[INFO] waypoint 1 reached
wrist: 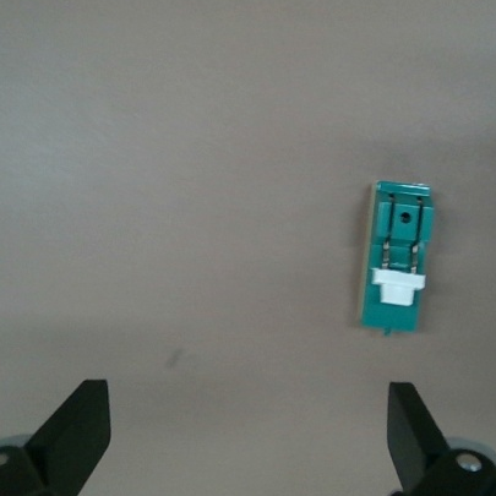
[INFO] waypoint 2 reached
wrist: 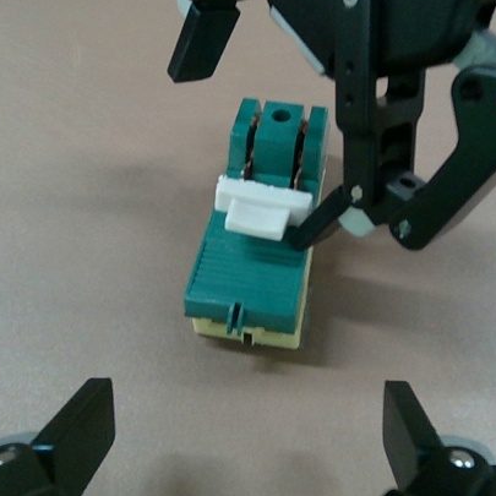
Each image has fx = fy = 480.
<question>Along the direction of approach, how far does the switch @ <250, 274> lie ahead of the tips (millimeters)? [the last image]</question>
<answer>19 mm</answer>
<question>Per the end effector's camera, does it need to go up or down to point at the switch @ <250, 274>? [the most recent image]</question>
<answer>up</answer>
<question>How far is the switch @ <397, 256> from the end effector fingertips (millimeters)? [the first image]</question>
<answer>241 mm</answer>
